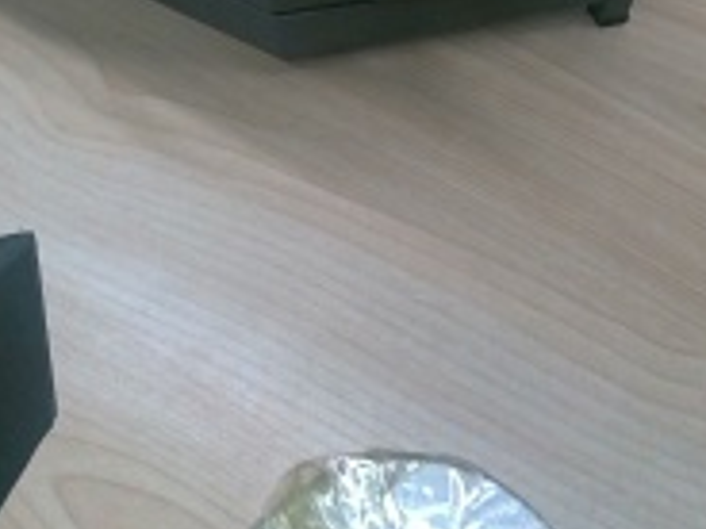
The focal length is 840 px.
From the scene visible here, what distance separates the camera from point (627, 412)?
0.23 metres

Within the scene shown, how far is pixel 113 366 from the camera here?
0.23 metres

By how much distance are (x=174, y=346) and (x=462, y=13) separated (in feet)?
0.48

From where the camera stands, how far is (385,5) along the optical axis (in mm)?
270

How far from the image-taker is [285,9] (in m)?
0.26

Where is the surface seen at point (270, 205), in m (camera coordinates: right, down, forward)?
(-0.025, -0.019, 0.259)

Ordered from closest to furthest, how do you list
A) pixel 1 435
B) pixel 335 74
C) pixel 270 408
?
pixel 1 435 → pixel 270 408 → pixel 335 74

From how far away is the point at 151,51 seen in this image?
0.956ft

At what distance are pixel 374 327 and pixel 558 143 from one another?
0.09 m

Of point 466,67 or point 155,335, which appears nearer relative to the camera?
point 155,335

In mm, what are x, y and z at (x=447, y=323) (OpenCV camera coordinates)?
(27, 17, 240)

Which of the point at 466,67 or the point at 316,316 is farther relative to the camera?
the point at 466,67

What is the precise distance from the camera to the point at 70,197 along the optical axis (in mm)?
259

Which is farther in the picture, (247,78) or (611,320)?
(247,78)

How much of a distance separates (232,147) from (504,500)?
0.18 meters

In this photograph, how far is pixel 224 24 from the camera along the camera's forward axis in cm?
28.3

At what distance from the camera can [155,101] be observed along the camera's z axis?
279 millimetres

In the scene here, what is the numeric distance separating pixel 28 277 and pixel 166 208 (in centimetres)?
17.3

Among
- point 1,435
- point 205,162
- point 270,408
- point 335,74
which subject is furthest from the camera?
point 335,74

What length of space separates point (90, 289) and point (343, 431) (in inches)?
3.33

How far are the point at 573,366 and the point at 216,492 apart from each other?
0.333 ft

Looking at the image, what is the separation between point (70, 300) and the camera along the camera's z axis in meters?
0.24

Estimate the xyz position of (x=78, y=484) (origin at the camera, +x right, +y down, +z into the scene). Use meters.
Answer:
(-0.069, 0.056, 0.216)
